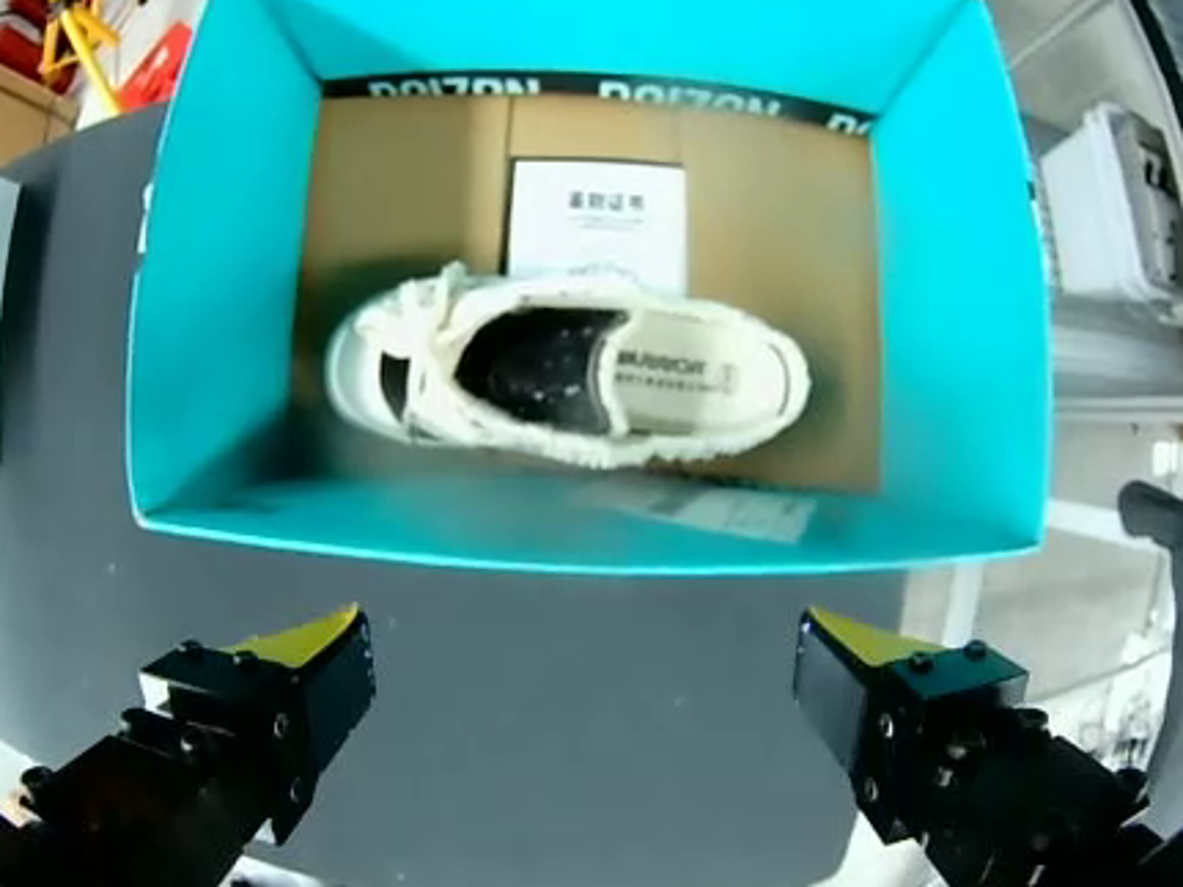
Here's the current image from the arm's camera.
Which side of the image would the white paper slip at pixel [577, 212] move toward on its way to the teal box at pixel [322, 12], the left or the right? left
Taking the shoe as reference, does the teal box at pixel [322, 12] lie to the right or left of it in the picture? left
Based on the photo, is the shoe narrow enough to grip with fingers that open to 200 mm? Yes.
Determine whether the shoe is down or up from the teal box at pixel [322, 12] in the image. down
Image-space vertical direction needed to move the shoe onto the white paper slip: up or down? up
